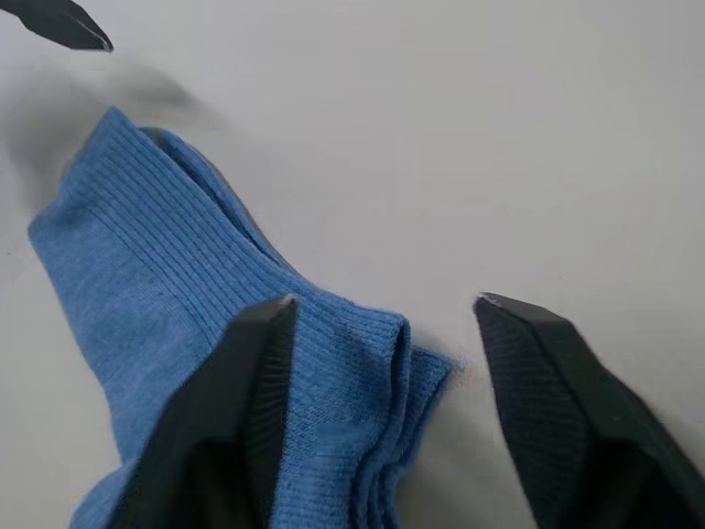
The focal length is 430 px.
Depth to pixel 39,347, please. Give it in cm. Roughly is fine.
18 cm
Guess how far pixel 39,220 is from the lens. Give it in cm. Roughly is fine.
20 cm
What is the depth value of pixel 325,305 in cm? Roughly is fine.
14 cm
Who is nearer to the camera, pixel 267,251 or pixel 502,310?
Pixel 502,310
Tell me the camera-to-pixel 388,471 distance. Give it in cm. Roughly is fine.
11 cm
